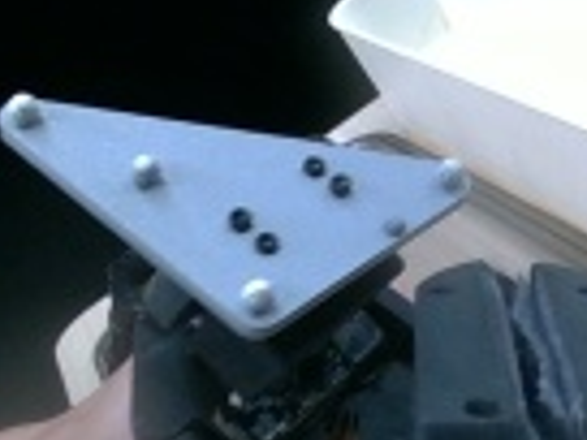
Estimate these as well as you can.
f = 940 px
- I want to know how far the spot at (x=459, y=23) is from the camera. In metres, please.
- 0.538 metres
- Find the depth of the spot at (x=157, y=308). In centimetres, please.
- 20.7 centimetres
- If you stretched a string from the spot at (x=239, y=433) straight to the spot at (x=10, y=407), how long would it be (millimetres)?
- 1286 millimetres
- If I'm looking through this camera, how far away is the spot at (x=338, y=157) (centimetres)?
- 20.2 centimetres
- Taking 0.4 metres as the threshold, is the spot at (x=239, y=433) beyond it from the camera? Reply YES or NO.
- NO
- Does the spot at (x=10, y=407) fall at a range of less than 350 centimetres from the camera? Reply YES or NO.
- YES
